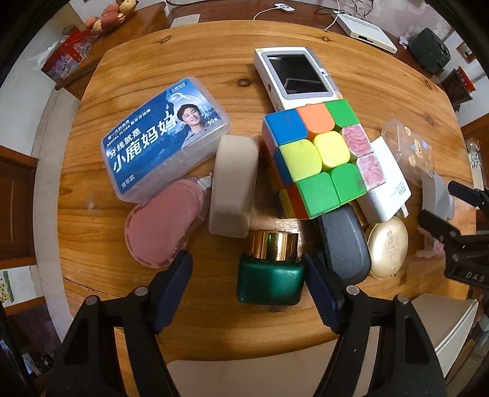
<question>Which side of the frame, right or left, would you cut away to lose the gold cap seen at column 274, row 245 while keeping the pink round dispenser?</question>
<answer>Right</answer>
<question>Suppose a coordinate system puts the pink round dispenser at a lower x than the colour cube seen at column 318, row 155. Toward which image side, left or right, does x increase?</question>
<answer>Right</answer>
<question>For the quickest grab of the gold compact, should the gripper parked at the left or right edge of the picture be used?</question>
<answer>Right</answer>
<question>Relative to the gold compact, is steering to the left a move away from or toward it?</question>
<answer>Away from</answer>
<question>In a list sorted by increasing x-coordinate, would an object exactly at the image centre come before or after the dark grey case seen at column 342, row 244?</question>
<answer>Before</answer>
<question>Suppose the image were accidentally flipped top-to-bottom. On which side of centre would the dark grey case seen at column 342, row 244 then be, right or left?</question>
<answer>Right</answer>
